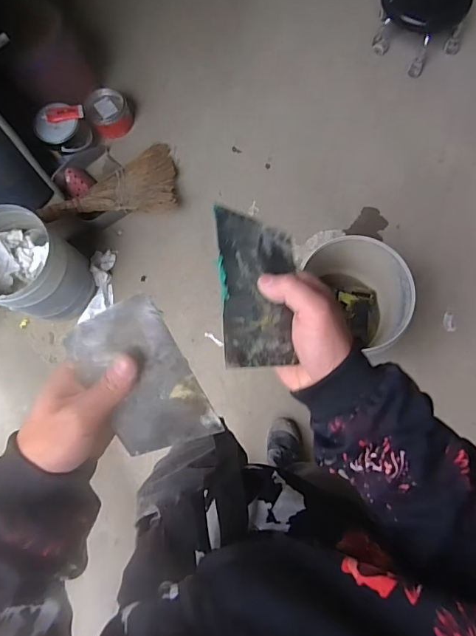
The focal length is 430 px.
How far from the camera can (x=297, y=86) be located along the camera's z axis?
1.580m

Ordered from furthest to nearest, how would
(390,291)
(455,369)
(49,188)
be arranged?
(455,369)
(49,188)
(390,291)

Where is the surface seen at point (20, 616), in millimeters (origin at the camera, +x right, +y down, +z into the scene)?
(-150, 206, 317)

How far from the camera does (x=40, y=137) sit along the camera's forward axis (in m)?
1.461

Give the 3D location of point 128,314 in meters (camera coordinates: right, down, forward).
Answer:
(-0.081, -0.004, 0.322)

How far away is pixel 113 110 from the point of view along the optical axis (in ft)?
5.001

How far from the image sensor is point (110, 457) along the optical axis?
1.337 m

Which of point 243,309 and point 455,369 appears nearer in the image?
point 243,309

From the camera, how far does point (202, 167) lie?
1593 mm

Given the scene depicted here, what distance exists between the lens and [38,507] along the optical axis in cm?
30.9

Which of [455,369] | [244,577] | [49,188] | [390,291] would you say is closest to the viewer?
[244,577]

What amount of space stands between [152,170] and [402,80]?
3.389 feet

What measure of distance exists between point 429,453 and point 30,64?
5.427 ft

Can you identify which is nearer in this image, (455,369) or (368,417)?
(368,417)

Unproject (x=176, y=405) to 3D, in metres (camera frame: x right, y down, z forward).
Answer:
(-0.047, 0.067, 0.335)

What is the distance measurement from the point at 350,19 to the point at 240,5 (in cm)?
47.0

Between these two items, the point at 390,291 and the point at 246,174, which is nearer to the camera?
the point at 390,291

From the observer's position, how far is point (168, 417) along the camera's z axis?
0.334 metres

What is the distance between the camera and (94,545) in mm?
1302

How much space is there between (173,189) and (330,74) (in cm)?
77.9

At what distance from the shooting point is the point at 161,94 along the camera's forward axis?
63.83 inches

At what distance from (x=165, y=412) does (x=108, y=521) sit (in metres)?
1.170

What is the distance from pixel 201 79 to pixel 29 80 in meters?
0.608
